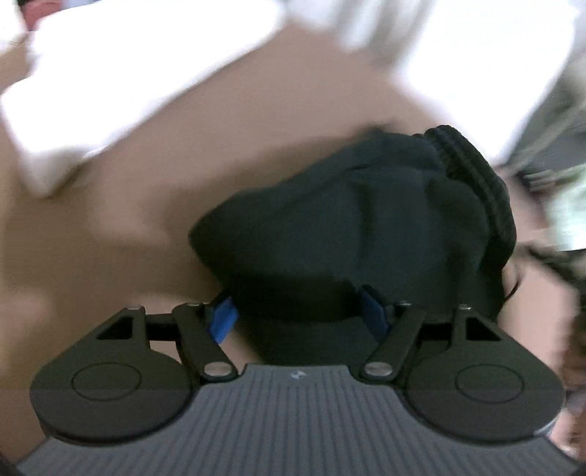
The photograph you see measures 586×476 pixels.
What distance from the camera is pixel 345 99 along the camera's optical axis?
38.0 centimetres

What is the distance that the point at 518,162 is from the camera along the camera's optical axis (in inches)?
30.94

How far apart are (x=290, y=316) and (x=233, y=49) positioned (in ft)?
1.006

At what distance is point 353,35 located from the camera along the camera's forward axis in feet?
2.127

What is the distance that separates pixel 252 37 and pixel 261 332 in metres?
0.344

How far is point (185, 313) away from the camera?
9.6 centimetres

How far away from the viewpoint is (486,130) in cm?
65.2

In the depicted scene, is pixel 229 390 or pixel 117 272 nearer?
pixel 229 390

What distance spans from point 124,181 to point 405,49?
74.0cm

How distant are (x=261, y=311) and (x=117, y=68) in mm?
239

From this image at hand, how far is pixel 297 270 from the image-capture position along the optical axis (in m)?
0.156

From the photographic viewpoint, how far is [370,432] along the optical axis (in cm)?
4.2

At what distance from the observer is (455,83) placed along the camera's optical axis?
0.590 metres

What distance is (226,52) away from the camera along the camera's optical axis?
0.264 metres

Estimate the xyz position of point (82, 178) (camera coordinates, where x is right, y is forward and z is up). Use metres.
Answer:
(-0.186, 0.180, 0.051)

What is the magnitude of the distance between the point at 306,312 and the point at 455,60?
788 millimetres

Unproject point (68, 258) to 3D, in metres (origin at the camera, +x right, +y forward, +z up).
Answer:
(-0.171, 0.152, -0.016)

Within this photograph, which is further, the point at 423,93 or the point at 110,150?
the point at 423,93

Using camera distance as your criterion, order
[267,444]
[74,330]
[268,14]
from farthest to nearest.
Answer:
[268,14]
[74,330]
[267,444]

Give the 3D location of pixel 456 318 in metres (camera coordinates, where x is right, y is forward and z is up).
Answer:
(0.056, 0.082, -0.029)

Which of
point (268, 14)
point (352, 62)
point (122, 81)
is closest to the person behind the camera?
point (122, 81)

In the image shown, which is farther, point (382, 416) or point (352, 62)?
point (352, 62)

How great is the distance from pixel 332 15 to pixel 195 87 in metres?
0.664
